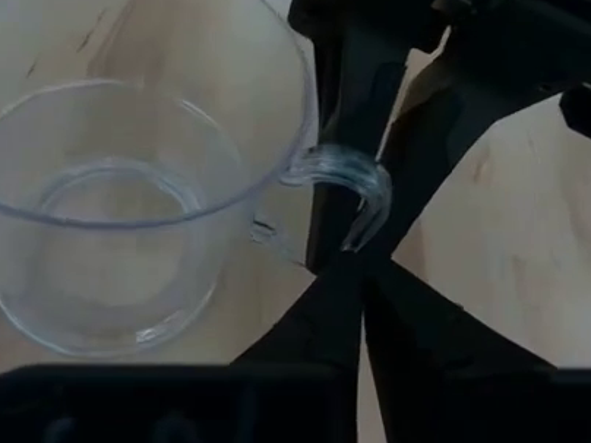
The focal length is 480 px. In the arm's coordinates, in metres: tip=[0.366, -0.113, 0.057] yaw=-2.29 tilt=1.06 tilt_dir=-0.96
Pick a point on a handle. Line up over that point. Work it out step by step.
Handle: at (331, 163)
Going straight down, the gripper lands at: (290, 356)
Offset right in the image ≈ -0.018 m, after correcting for the viewing angle (in raw pixels, the point is right of the landing spot)
Offset up in the image ≈ 0.013 m
Image right, in the arm's axes = (cos(yaw), sin(yaw)) = (cos(-2.29), sin(-2.29)) = (-0.659, -0.752)
Image up, in the arm's axes = (-sin(yaw), cos(yaw)) = (0.752, -0.659)
Move = offset right × image right + offset up × image up = -0.018 × (-0.659, -0.752) + 0.013 × (0.752, -0.659) = (0.022, 0.005) m
Goal = tip + move = (0.366, -0.113) + (0.022, 0.005) = (0.388, -0.108) m
Distance to move = √(0.022² + 0.005²) = 0.023 m
Lined up to begin with (within 0.02 m)? 0.023 ≥ 0.02, so no
